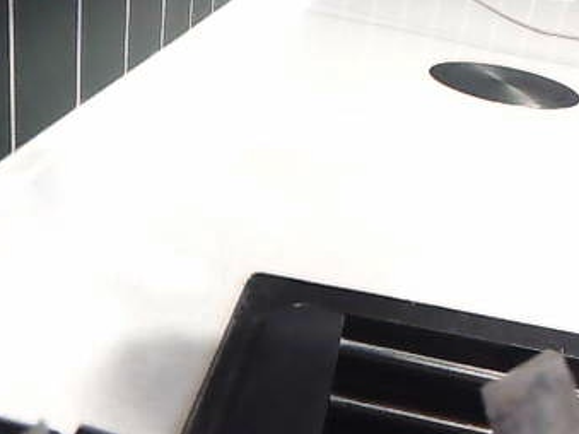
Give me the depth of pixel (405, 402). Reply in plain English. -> The scene depth at pixel (405, 402) is 39cm.
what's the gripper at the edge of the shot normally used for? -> grabbing and holding things
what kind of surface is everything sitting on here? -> a smooth white surface
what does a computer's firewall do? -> blocks unwanted network traffic
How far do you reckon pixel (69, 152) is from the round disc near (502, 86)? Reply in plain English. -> The actual distance between pixel (69, 152) and the round disc near (502, 86) is close to 56cm.
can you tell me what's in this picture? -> it's a bright white surface with a black frame holding metal bars, a shiny dark disc further back, and dark panels with pale lines along one side.
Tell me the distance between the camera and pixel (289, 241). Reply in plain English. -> From where the picture was taken, pixel (289, 241) is about 47cm away.
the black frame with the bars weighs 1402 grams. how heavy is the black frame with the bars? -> the black frame with the bars weighs 1402 grams.
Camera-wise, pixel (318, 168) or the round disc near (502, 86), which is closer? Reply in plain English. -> Of pixel (318, 168) and the round disc near (502, 86), the one in front from the camera's view is pixel (318, 168).
